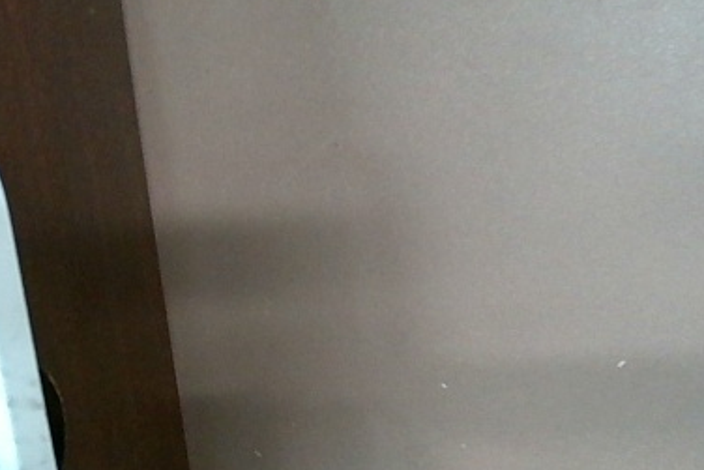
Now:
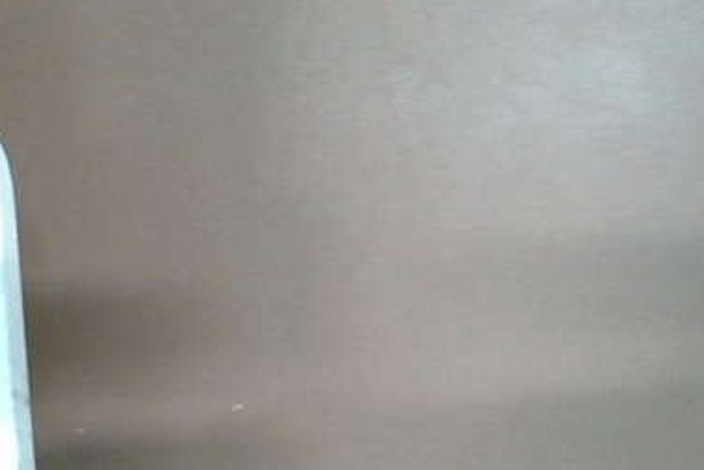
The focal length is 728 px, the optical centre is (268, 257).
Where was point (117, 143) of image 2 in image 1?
[481, 72]
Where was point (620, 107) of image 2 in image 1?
out of view
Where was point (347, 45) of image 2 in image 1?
out of view
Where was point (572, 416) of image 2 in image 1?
out of view
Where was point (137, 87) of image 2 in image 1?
[504, 6]
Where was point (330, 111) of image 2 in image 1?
out of view
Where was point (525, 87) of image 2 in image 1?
out of view
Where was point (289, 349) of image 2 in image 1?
[686, 293]
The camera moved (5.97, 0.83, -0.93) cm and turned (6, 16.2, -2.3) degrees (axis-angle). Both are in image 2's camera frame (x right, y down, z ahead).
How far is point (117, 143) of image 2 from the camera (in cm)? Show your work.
Same point in image 1: (481, 72)
Lens distortion: small
With the camera's turn undone = (481, 72) rotated by (-6, -16.2, 2.3) degrees = (272, 162)
Shift in x = 272 - 117 = 155 px
Pixels from centre = 272 - 268 = 4 px
Depth = (focal length · move right - pixels from centre · move ahead) / shift = (728 · 5.97 - 4 · (-0.93)) / 155 = (4346.16 - (-3.72)) / 155 = 4349.88 / 155 = 28.1 cm
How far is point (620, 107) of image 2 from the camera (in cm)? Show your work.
Same point in image 1: out of view, so can't triangulate
Depth ≈ 27.6 cm
